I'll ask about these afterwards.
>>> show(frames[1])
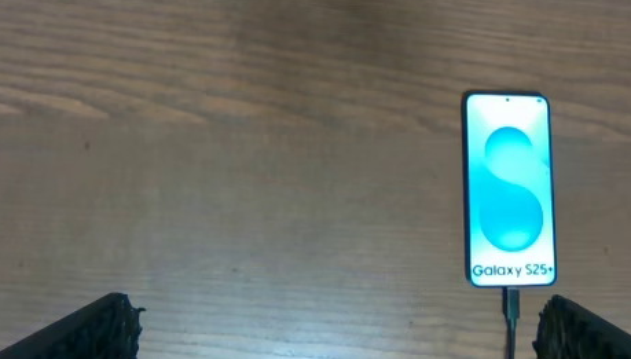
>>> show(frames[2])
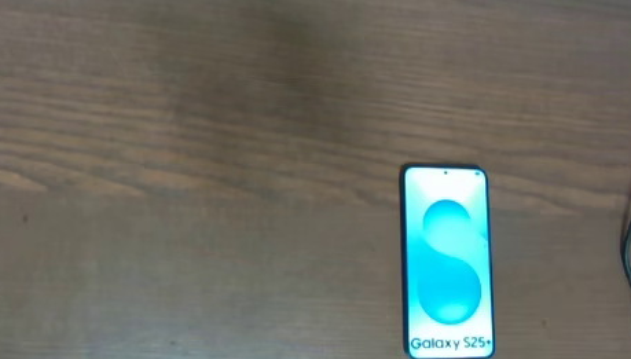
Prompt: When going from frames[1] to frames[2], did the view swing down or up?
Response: up

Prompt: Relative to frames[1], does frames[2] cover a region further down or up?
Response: up

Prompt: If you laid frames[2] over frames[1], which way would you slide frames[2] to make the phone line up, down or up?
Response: up

